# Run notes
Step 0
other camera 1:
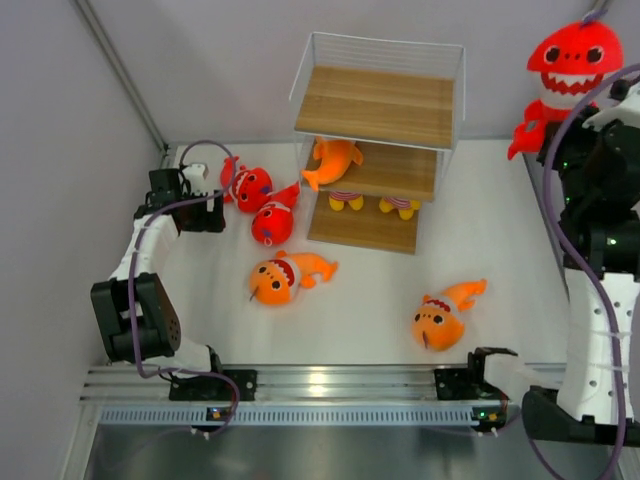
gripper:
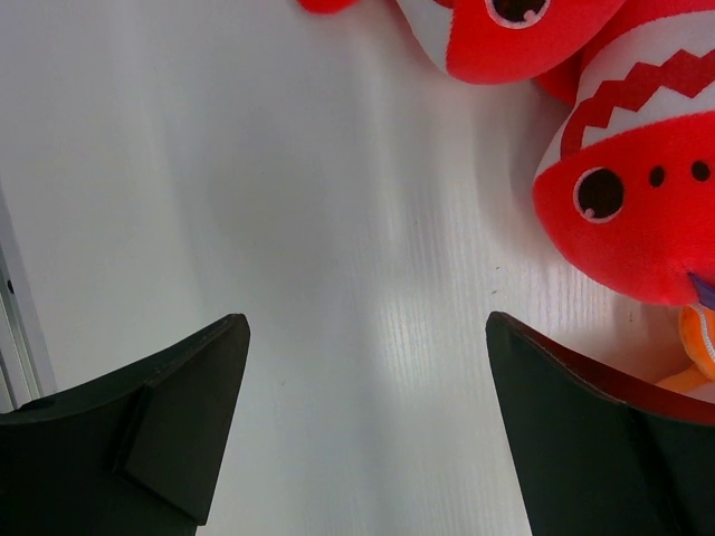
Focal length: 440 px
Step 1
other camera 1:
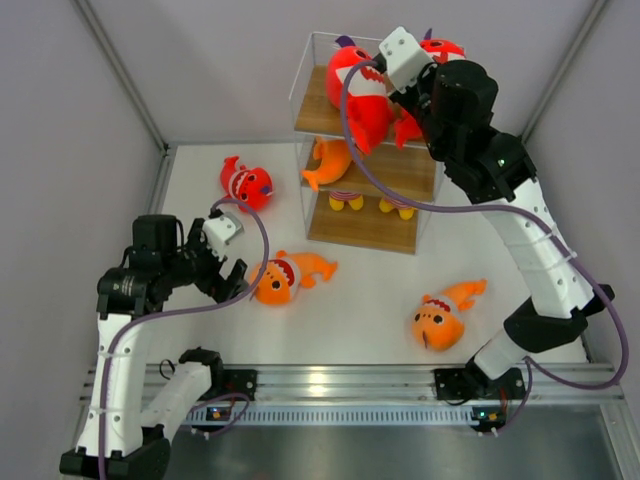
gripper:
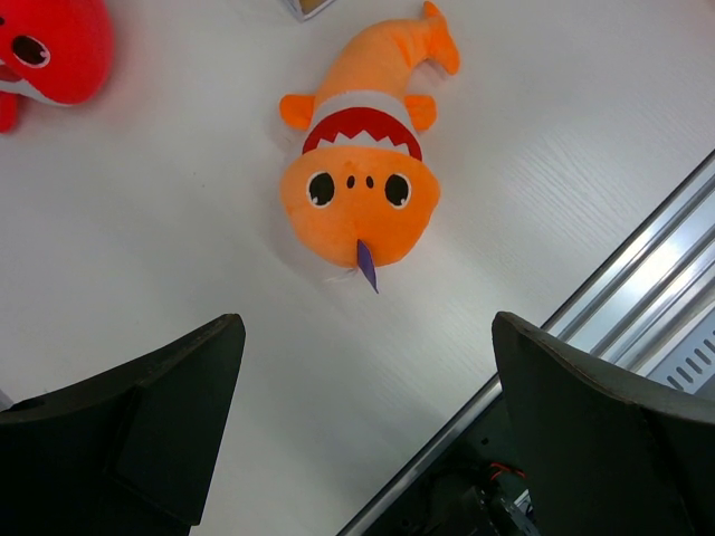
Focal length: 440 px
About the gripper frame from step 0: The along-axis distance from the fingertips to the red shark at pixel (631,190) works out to 55 mm.
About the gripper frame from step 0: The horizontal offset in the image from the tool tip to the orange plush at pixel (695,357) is 173 mm right.
